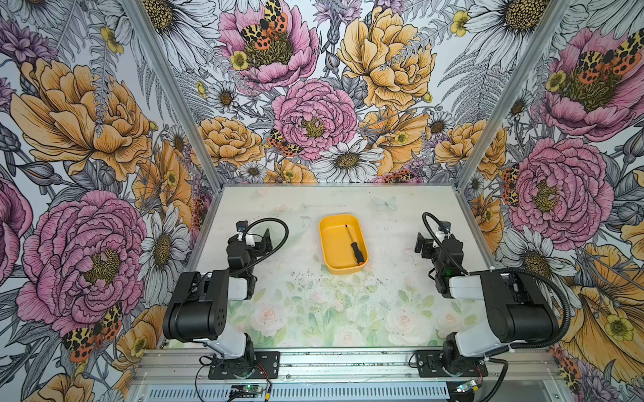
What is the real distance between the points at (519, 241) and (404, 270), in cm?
41.2
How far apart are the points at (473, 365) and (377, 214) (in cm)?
62.3
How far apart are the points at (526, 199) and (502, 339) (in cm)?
60.4
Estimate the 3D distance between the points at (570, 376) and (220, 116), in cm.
142.1
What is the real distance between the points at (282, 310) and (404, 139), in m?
0.832
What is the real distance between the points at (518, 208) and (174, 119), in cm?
128.3
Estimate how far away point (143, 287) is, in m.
0.773
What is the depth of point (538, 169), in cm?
82.1
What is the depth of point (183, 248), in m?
0.991
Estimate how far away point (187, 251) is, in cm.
102.3
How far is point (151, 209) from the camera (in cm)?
81.2
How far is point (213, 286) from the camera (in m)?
0.496
